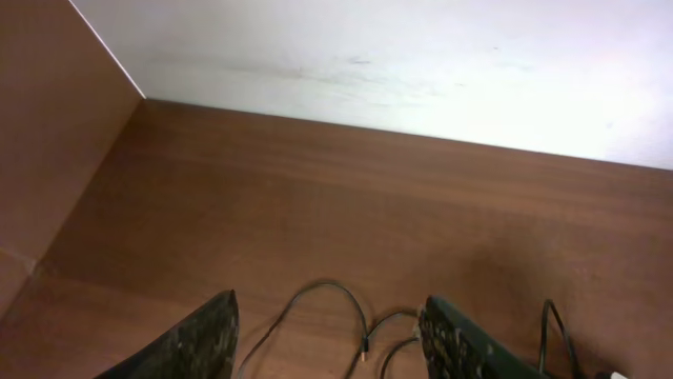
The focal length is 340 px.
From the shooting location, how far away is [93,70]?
0.681 metres

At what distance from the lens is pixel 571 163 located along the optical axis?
0.683 metres

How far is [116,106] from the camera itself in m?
0.750

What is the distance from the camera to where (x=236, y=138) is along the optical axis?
29.49 inches

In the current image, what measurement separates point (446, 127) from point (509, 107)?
0.123 meters

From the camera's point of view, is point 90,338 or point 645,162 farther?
point 645,162

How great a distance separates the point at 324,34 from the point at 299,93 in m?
0.159

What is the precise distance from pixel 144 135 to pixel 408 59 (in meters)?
0.594

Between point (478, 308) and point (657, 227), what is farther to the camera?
point (657, 227)

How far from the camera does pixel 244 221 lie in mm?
648

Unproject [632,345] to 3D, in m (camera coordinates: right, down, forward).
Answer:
(0.452, 0.237, 0.517)

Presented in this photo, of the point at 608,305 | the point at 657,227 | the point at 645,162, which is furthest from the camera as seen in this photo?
the point at 645,162

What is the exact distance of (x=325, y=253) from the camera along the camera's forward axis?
0.610m

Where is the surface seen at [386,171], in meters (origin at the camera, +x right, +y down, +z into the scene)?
(0.099, -0.039, 0.691)

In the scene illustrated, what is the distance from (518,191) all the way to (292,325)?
0.487 meters

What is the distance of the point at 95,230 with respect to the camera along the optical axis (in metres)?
0.650

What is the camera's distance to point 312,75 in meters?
0.652
